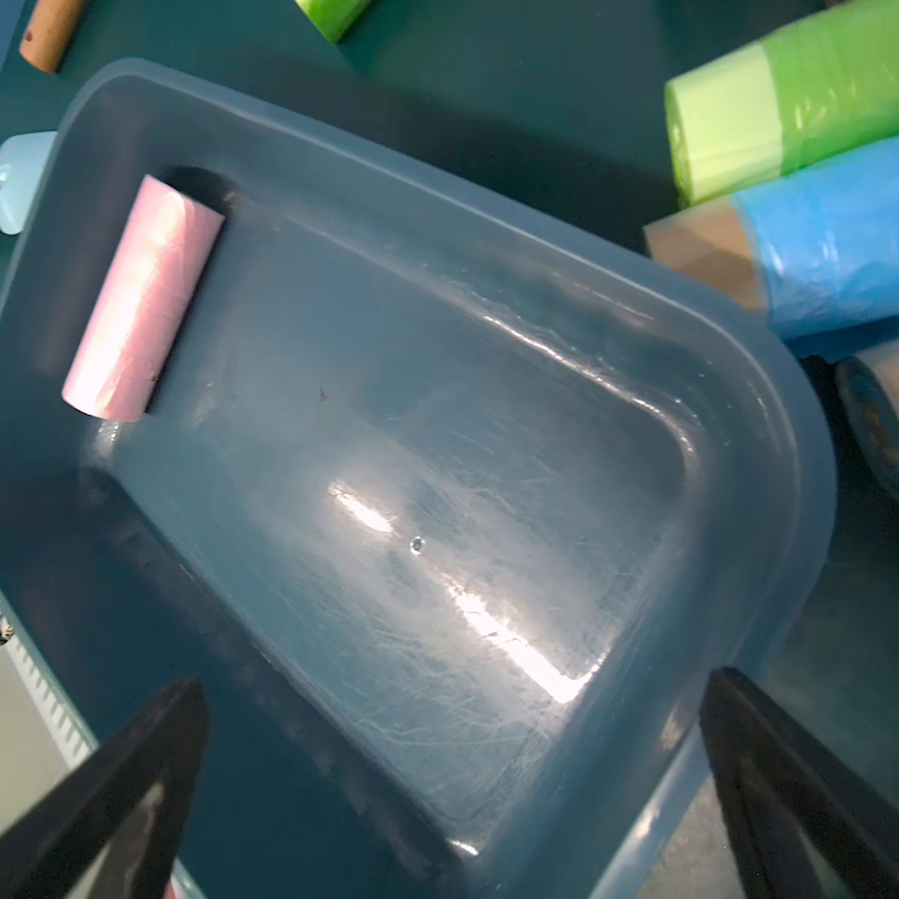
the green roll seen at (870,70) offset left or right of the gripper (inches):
right by 4.7
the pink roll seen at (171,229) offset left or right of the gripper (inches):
left by 5.7
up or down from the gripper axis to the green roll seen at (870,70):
up
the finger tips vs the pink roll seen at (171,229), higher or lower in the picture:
lower
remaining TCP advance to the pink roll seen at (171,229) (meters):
0.220
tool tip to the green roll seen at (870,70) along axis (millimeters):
108
